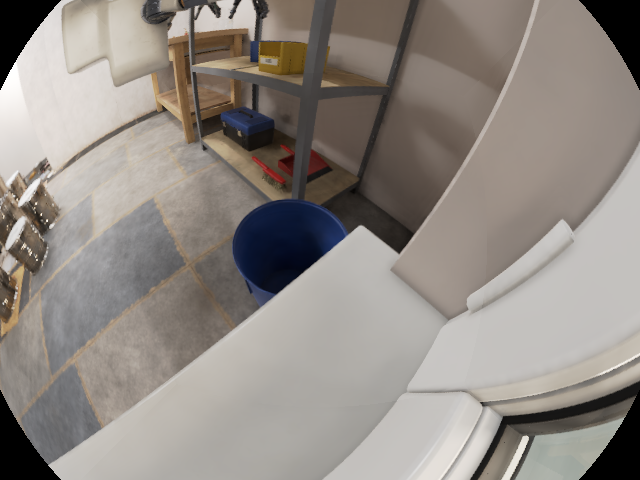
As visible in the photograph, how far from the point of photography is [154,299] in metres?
0.69

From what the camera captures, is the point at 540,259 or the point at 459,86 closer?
the point at 540,259

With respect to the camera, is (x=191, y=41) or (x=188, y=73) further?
(x=188, y=73)

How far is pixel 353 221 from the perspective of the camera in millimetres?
1120

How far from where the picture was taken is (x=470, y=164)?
0.10 meters

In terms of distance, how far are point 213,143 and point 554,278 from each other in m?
1.62

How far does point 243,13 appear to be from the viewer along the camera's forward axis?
887 millimetres

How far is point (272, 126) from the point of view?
1198 mm

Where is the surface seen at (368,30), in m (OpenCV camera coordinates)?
(0.222, -0.959, 0.618)

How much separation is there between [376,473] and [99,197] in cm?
193.7

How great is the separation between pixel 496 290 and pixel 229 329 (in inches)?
32.12

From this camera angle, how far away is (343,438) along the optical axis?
112 mm

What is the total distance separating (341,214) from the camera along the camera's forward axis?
1137 millimetres

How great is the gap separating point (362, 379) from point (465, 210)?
151 mm

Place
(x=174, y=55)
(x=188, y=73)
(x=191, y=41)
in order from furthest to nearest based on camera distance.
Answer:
1. (x=188, y=73)
2. (x=174, y=55)
3. (x=191, y=41)

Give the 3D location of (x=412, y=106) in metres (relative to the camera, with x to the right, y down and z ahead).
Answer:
(0.408, -0.589, 0.750)

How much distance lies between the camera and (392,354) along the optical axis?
0.16m

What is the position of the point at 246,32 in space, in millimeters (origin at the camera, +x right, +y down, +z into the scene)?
(-553, -1562, 986)

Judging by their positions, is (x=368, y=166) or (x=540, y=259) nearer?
(x=540, y=259)

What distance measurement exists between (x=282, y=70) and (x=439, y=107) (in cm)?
63.6

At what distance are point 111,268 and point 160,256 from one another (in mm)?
332

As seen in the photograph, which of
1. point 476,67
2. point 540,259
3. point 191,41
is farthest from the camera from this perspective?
point 191,41

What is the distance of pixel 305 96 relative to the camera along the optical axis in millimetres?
510
